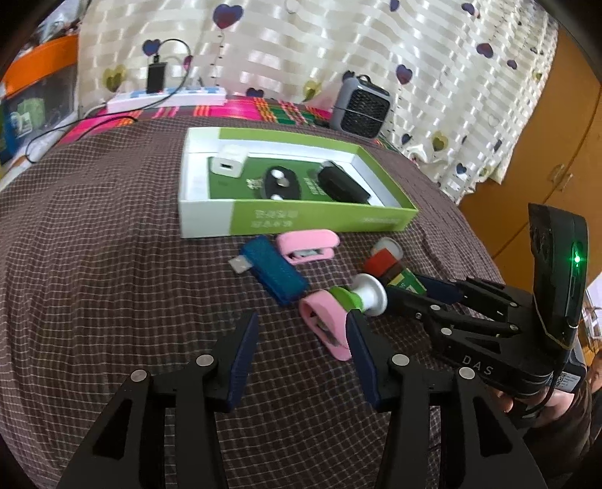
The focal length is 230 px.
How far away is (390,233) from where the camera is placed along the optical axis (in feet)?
0.830

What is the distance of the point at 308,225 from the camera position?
19.7 centimetres

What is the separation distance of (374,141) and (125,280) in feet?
1.785

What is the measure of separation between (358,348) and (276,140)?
0.862 ft

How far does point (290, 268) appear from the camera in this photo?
0.536 ft

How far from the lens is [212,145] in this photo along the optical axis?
242 millimetres

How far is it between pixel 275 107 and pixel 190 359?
51.5 centimetres

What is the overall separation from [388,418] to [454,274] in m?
0.198

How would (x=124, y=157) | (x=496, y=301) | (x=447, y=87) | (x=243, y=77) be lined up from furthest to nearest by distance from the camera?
(x=447, y=87), (x=243, y=77), (x=124, y=157), (x=496, y=301)

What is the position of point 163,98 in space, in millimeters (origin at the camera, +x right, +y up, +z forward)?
(-262, 302, 311)

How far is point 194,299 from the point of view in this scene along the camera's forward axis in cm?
14.0

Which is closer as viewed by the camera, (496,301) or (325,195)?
(496,301)

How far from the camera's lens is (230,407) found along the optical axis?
2.40 inches

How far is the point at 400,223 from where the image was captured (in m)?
0.248

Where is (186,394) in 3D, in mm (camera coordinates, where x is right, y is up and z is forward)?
(-35, -43, 56)

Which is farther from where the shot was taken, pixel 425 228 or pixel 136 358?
pixel 425 228

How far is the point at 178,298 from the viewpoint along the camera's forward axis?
13.5 centimetres

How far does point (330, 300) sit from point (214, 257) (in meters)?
0.089

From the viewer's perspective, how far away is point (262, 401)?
0.112 m

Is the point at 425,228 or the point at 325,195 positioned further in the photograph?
the point at 425,228

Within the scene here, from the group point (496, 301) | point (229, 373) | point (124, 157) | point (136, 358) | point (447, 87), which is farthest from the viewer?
point (447, 87)

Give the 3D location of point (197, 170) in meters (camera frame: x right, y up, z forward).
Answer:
(-0.109, 0.091, 0.218)

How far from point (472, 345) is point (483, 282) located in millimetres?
105
